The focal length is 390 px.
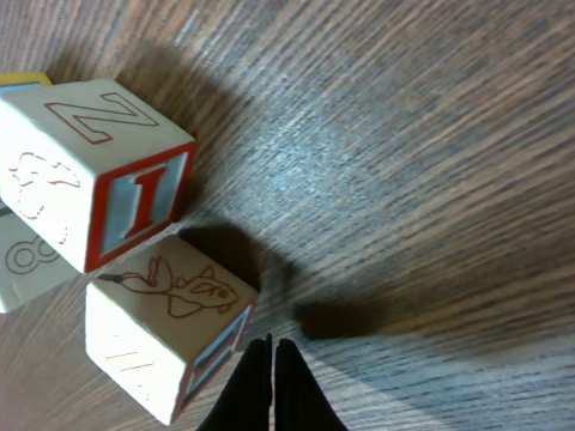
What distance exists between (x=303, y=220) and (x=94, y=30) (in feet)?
0.235

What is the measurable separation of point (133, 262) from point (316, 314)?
4.7 centimetres

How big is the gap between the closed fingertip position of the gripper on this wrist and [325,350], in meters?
0.014

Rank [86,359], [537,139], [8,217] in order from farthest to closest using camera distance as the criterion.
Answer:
[86,359] > [8,217] > [537,139]

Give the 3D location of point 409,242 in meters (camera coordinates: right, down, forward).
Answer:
(0.024, 0.005, 0.077)

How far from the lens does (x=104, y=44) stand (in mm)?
96

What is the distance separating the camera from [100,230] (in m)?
0.081

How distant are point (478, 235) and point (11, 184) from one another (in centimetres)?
9.8

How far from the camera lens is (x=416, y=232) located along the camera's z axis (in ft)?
0.248

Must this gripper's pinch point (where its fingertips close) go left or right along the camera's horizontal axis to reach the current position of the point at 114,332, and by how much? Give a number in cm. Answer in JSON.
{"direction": "left", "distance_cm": 3.5}

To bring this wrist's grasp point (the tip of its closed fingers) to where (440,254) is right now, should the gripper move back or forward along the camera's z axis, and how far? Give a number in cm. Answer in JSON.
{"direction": "back", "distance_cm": 2.0}

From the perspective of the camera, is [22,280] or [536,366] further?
[22,280]

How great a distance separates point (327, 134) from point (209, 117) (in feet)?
0.097

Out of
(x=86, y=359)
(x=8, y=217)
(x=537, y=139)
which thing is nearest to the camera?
(x=537, y=139)

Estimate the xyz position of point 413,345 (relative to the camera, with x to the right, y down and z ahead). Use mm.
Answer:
(28, 28, 86)

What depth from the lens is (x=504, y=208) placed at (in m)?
0.066

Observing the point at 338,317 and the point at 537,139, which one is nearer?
the point at 537,139

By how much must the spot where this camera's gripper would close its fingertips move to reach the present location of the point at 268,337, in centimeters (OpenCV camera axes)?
(-0.1, -0.2, 0.9)

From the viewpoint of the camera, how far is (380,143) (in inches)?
2.84

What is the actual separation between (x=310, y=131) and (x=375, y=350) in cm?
5.3

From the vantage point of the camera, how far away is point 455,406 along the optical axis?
0.285 feet

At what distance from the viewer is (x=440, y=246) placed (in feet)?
0.244

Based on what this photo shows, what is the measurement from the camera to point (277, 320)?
104 millimetres

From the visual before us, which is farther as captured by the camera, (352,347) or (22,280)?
(22,280)

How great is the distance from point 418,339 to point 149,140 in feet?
0.238

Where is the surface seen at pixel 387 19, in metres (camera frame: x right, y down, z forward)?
(0.016, -0.032, 0.064)

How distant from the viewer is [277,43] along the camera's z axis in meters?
0.074
